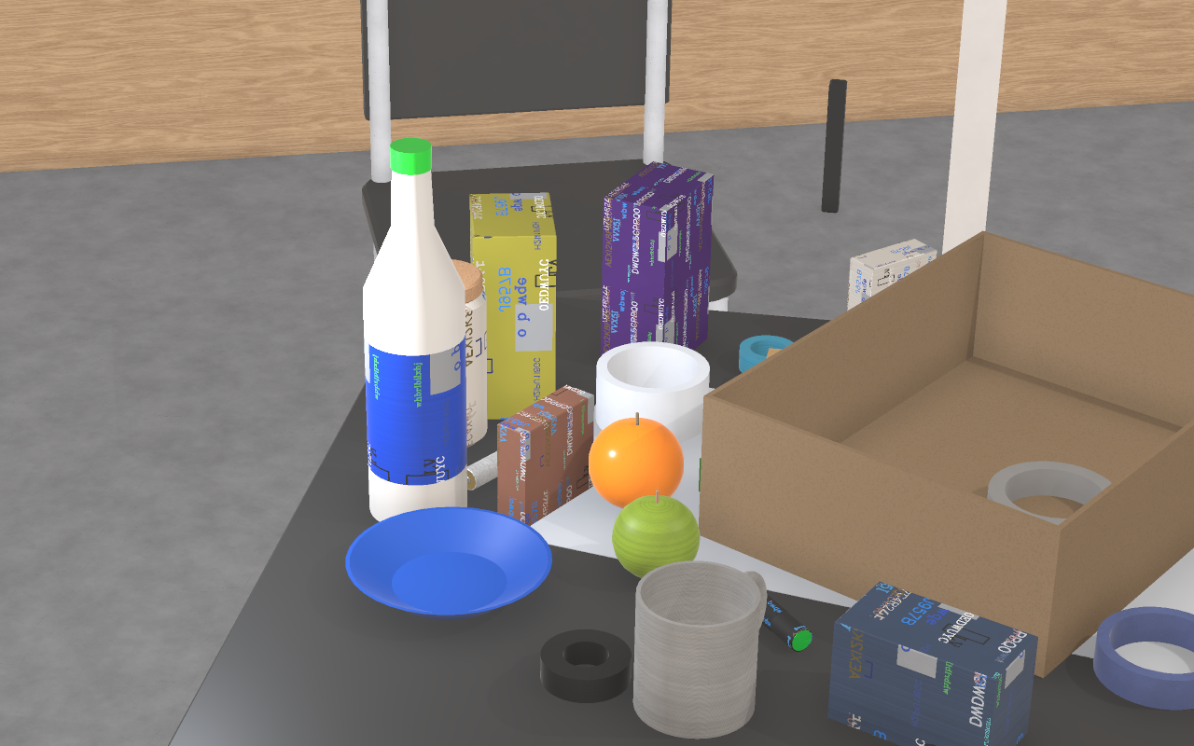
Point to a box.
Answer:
(929,672)

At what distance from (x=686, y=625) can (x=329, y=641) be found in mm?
284

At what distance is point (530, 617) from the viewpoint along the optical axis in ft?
5.792

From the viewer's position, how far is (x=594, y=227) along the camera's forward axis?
3214 mm

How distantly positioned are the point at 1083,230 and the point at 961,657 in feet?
9.479

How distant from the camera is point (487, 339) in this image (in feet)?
6.555

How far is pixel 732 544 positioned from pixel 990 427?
29.5 centimetres

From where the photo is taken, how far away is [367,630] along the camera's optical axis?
174.7 cm

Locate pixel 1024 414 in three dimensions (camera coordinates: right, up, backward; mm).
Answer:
(358, -35, -2047)

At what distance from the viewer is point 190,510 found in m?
3.452

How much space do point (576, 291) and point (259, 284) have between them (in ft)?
3.966

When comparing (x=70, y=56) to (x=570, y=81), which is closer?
(x=570, y=81)

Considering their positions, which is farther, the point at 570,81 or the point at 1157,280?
the point at 1157,280

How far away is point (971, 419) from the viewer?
203.9 centimetres

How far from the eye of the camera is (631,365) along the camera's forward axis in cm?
205.3

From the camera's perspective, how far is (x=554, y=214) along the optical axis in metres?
3.250

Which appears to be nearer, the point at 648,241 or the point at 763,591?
the point at 763,591

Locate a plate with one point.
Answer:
(449,561)

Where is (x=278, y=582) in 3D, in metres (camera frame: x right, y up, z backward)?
(-0.235, -0.154, -1.803)
